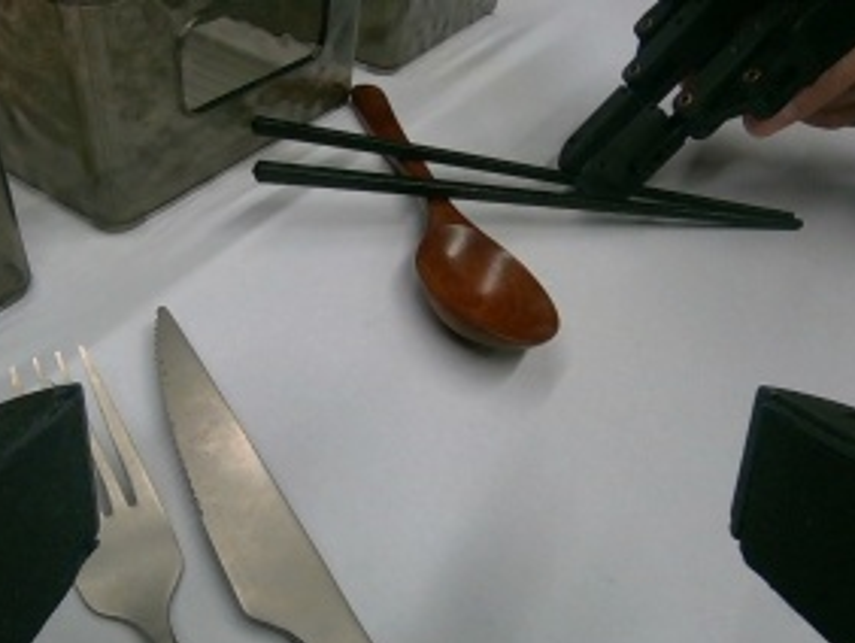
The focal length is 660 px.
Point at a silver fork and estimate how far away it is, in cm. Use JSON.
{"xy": [128, 574], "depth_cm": 14.9}
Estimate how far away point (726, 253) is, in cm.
26.9
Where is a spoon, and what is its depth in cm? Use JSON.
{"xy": [489, 301], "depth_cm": 20.6}
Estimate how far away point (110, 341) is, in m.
0.197
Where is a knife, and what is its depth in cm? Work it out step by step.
Location: (286, 586)
Edges: (220, 561), (292, 516)
Size in the image = sqrt((292 - 220)^2 + (561 - 516)^2) = 85 px
Actual size: about 2.0 cm
Depth = focal length * actual size / size in the image = 660 * 2.0 / 85 = 15.5 cm
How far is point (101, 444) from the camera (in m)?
0.172
